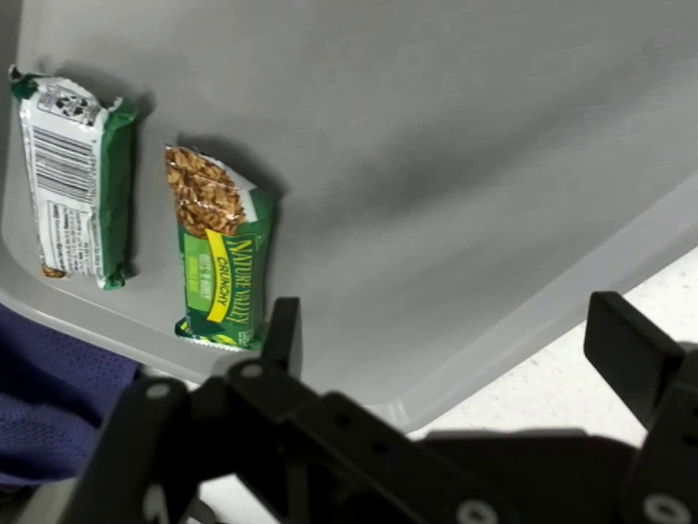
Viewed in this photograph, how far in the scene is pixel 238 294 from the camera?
269 millimetres

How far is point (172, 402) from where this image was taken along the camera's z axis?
10.2cm

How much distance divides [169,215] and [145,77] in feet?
0.24

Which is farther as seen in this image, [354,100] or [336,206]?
[336,206]

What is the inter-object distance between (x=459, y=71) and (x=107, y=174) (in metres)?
0.15

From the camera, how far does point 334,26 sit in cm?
19.6

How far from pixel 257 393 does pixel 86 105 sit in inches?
6.57

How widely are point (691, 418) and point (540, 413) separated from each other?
0.30 metres

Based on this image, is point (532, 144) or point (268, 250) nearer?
point (532, 144)

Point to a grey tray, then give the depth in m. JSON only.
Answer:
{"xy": [427, 131], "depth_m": 0.221}

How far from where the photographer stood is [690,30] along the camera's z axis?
0.602ft

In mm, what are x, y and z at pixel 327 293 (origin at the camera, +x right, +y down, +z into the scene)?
(-12, 18, 299)

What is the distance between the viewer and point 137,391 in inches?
4.15

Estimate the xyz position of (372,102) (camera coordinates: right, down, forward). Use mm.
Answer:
(10, -65, 215)

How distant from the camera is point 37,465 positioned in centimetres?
38.2

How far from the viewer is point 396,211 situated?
0.25 meters

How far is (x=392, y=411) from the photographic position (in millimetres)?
367

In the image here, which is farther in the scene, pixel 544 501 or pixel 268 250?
pixel 268 250
